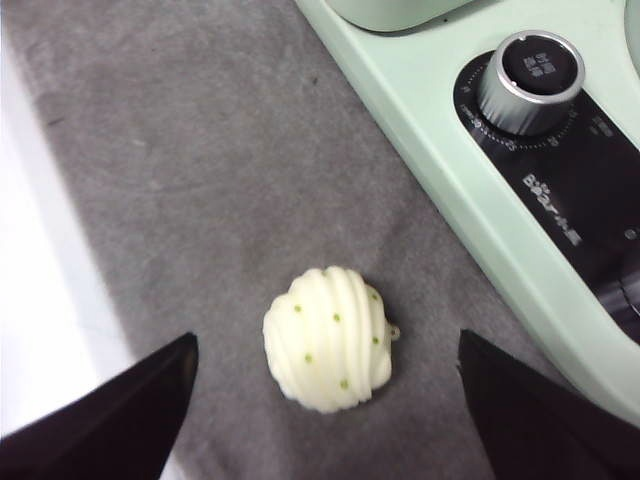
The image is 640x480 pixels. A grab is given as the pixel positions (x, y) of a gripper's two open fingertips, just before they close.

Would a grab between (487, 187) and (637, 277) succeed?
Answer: No

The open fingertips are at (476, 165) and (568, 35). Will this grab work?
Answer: Yes

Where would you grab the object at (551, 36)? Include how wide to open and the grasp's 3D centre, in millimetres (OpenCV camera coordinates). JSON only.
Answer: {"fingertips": [[455, 64], [592, 129]], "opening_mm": 56, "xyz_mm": [74, -54, 172]}

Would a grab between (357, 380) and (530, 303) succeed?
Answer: No

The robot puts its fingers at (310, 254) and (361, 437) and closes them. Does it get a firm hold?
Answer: Yes

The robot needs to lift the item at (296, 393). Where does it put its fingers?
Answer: [[245, 359], [409, 324]]

